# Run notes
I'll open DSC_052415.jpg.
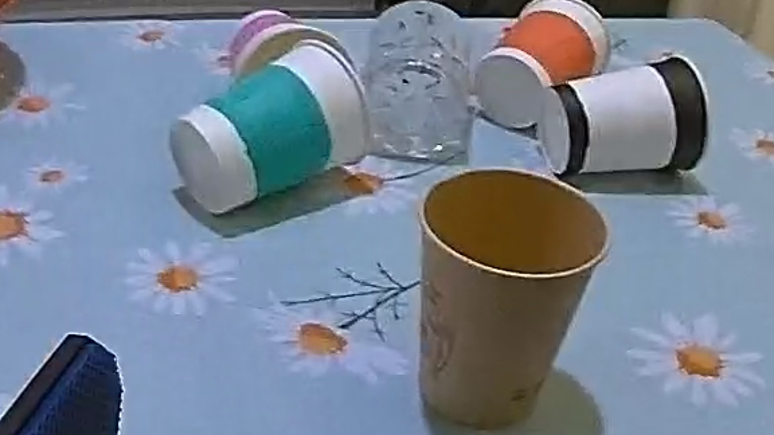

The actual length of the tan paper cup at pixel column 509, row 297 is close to 10.2 cm.
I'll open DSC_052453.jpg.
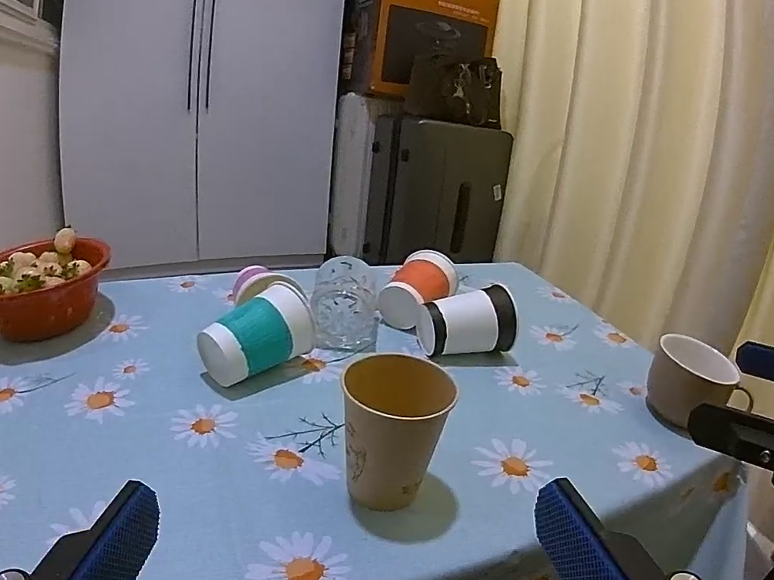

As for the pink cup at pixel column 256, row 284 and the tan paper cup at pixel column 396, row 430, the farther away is the pink cup.
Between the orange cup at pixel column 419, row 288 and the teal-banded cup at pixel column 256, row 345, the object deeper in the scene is the orange cup.
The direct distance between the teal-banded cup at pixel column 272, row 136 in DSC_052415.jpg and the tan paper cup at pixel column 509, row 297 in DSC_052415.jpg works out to 17.9 cm.
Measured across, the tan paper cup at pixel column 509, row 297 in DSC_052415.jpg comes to 5.6 cm.
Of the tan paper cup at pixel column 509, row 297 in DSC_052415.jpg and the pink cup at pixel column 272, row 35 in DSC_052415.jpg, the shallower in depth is the tan paper cup.
